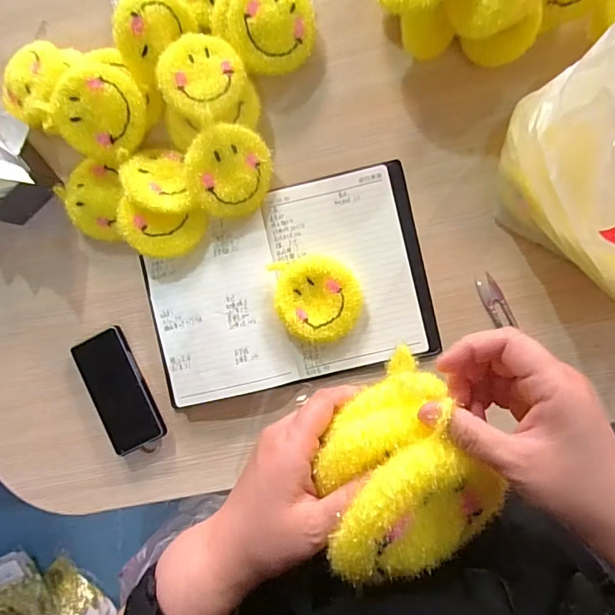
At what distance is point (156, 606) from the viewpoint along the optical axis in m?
0.284

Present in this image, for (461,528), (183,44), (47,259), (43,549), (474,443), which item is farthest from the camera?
(43,549)

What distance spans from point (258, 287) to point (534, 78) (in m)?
0.436

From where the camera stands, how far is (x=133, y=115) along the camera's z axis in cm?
59.0

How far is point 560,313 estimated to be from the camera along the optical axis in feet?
1.984

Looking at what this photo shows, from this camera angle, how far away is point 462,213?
61.6 cm

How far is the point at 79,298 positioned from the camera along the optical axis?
2.189 feet

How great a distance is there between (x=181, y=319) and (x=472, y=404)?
434 mm

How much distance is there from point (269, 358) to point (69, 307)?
0.294 meters

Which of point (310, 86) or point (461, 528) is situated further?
point (310, 86)

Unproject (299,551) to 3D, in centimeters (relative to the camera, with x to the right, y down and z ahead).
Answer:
(-0.5, 13.9, 27.2)

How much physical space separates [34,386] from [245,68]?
52.7 centimetres

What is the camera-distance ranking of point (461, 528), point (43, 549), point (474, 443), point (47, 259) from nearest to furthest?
point (474, 443) < point (461, 528) < point (47, 259) < point (43, 549)

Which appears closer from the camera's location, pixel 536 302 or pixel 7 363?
pixel 536 302

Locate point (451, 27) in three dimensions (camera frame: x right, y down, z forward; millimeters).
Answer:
(167, -324, 552)

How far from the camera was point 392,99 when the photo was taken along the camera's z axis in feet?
2.043

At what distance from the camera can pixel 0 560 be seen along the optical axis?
1.388 meters

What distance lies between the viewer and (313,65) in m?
0.636

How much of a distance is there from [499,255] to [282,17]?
0.399m

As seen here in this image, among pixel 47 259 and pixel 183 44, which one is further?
pixel 47 259

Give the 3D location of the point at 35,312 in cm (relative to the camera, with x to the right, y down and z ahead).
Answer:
(-38.4, 0.7, 67.4)

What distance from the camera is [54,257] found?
673 millimetres

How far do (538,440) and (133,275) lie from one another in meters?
0.549
